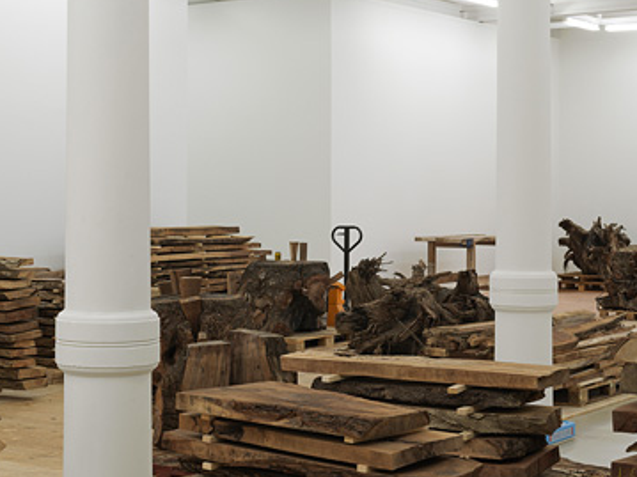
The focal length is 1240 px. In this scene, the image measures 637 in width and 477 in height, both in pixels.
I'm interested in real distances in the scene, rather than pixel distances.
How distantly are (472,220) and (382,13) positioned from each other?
506cm

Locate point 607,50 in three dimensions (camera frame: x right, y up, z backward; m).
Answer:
(6.22, 4.05, -26.87)

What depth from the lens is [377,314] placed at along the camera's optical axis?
10484 mm

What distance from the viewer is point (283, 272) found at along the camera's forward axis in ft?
41.4

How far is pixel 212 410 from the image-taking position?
4908 mm

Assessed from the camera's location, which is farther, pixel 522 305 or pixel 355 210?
pixel 355 210

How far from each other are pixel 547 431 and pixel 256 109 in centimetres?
1606

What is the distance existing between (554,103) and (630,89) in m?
1.64

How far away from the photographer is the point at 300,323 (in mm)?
13418

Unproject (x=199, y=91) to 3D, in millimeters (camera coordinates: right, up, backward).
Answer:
(-2108, 2613, -21820)

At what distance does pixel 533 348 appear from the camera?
29.5 feet

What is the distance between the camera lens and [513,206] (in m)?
8.97

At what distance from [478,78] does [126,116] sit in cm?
1951

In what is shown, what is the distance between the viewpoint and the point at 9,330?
11.7m

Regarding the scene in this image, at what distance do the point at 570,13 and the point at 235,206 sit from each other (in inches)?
300

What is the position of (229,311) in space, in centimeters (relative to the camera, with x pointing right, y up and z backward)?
(-76, -62, -1060)

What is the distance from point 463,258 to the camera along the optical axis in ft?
79.3

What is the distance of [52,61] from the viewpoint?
49.5 ft

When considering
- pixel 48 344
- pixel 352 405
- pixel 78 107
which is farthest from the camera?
pixel 48 344

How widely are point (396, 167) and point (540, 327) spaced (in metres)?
13.5

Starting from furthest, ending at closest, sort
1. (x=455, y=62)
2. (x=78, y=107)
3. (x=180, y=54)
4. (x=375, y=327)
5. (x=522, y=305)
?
(x=455, y=62), (x=180, y=54), (x=375, y=327), (x=522, y=305), (x=78, y=107)

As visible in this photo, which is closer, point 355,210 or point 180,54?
point 180,54
